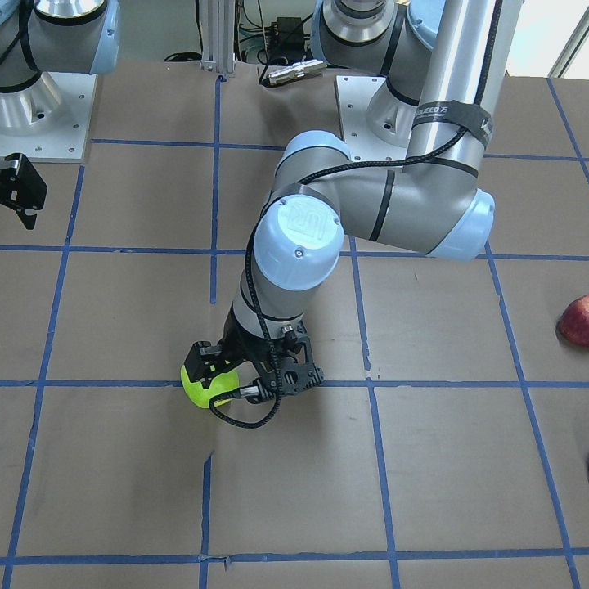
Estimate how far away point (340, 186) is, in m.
0.562
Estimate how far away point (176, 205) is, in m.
1.019
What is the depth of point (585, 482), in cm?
80.6
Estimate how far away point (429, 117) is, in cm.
56.3
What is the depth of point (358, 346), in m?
0.899
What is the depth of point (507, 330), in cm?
92.0
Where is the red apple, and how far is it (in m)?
(586, 321), 0.870 m
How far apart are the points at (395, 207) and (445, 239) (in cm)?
5.9
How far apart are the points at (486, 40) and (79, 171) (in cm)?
74.1
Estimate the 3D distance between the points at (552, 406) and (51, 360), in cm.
76.0
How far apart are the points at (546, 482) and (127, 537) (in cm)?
58.1
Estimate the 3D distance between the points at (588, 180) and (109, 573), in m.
1.070
